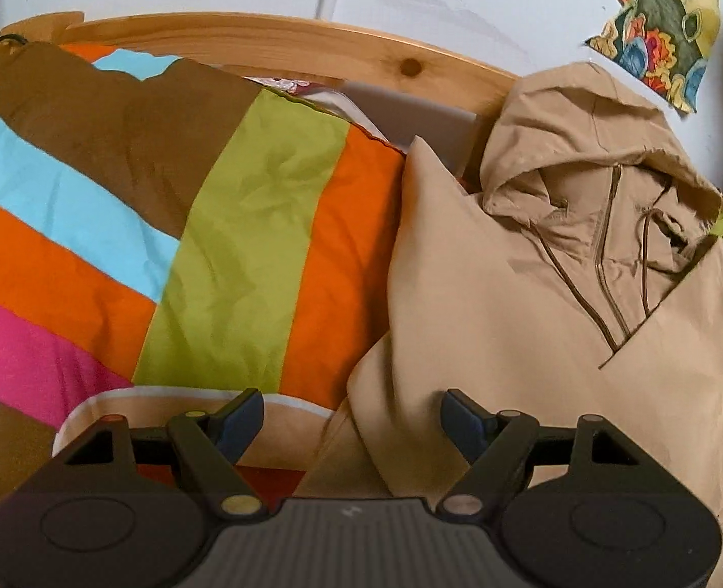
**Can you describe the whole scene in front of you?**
A tan hooded garment with a zip and cords lies on the right, beside fabric with bold stripes in brown, light blue, orange, green and pink. A wooden rail runs behind them against a pale background, with a bit of flowery fabric at the upper right. Your dark gripper parts fill the bottom of the view.

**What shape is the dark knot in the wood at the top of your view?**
Roughly round

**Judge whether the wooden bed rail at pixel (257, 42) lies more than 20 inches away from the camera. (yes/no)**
no

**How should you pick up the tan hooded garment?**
Grip a loose fold of the fabric and lift it slowly, keeping the hanging cords from snagging.

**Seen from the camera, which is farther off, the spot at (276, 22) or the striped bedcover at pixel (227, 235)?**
the spot at (276, 22)

